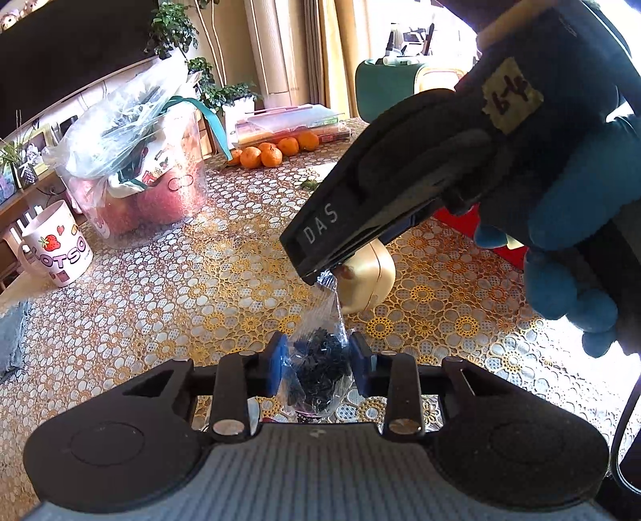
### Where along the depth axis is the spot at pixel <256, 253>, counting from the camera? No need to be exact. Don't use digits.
two hundred ninety-eight millimetres

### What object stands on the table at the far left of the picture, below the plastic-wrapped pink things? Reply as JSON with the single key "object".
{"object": "mug"}

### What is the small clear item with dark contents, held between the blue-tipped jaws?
A small plastic bag

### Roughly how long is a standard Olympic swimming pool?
An Olympic swimming pool is 50 metres long.

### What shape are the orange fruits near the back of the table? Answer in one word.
Round

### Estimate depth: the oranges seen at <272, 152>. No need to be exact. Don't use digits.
four hundred forty-one millimetres

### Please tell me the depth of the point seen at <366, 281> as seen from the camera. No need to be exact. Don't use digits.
one hundred sixty-three millimetres

